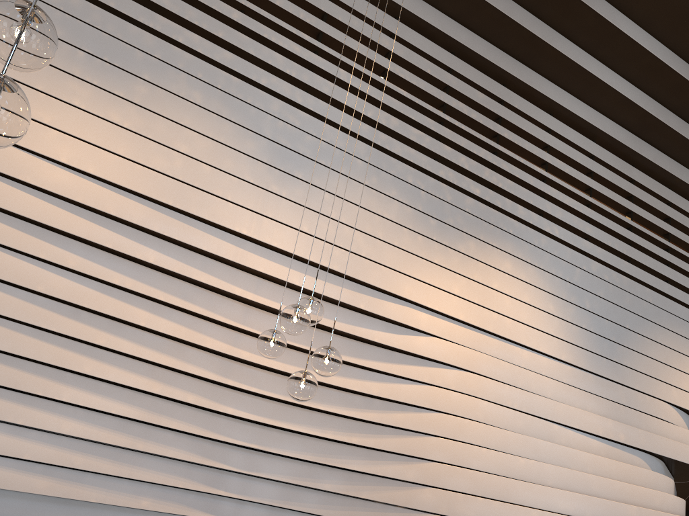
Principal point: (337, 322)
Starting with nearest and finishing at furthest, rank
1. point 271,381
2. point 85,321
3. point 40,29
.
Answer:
1. point 40,29
2. point 85,321
3. point 271,381

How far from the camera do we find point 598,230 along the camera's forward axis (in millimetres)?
5530

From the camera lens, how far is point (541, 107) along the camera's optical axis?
5.55 meters

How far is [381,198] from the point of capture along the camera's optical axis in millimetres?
4378

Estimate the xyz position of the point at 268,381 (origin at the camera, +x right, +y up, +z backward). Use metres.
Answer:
(-0.48, -0.42, -4.16)

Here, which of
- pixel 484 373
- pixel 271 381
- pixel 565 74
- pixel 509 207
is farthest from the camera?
pixel 565 74

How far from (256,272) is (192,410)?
3.37 ft

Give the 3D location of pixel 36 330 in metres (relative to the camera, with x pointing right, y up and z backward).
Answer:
(-1.70, -0.05, -3.36)

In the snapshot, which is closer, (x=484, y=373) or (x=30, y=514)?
(x=30, y=514)

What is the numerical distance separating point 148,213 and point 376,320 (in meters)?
1.73

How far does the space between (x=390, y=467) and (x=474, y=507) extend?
25.7 inches

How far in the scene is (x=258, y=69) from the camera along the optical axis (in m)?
4.05

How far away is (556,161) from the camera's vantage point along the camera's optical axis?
5483 millimetres

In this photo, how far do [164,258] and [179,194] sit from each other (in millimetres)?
403

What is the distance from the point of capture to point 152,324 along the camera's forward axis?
12.1 ft

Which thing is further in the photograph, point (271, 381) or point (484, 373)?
point (484, 373)

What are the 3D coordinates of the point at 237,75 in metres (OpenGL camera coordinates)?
(-0.68, 1.67, -4.02)

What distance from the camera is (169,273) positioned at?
374 centimetres

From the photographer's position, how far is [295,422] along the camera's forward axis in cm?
427

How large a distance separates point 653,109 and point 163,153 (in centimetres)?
461

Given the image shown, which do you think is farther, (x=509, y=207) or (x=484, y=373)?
(x=509, y=207)

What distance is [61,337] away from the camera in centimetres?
344

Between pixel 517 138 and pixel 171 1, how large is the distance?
307 cm
